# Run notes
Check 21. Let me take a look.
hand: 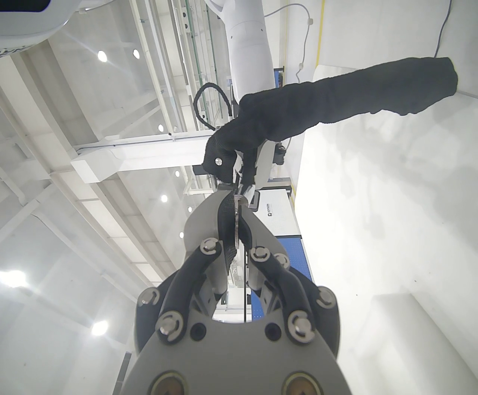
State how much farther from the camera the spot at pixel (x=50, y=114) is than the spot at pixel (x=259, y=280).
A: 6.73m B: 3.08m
B: 3.08m
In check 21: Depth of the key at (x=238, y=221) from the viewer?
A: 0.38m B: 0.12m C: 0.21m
B: 0.12m
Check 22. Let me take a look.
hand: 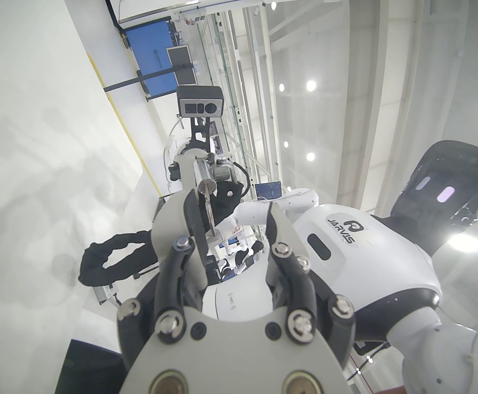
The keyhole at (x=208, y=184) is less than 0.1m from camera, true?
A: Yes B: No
B: No
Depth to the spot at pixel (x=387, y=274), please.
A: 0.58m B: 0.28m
B: 0.28m
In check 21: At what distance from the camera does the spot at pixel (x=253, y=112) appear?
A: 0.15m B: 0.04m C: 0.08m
A: 0.15m
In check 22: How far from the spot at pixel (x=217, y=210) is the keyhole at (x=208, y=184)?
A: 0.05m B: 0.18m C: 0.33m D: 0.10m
A: 0.05m
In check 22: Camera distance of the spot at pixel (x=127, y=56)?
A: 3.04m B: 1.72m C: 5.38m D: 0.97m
A: 3.04m
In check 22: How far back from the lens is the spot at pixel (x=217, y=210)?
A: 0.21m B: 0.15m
A: 0.21m
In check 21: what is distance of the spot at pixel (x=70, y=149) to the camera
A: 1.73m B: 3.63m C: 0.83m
B: 3.63m
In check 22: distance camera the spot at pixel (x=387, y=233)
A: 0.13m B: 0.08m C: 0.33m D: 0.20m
C: 0.33m
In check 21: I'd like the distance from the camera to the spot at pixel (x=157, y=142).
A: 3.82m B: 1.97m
A: 3.82m
